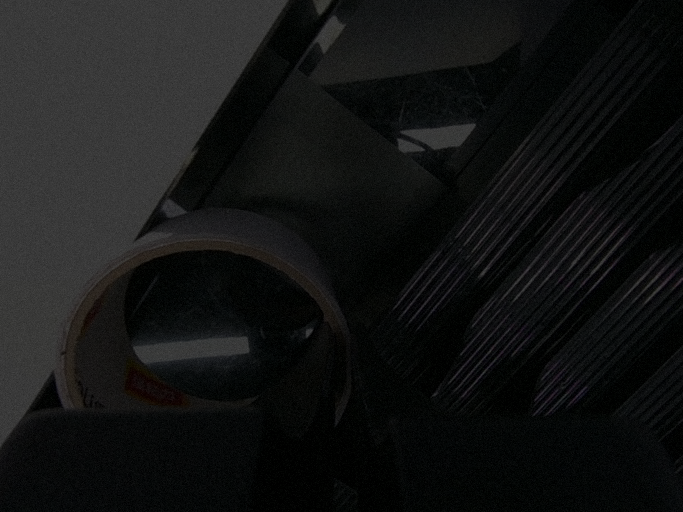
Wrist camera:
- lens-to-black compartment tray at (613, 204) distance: 19.3 centimeters.
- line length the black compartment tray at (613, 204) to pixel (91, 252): 24.0 centimeters.
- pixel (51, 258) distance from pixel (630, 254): 27.0 centimeters.
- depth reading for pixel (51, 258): 21.5 centimeters.
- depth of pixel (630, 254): 19.7 centimeters.
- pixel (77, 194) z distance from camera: 20.7 centimeters.
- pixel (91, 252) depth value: 21.3 centimeters.
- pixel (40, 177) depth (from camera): 20.6 centimeters.
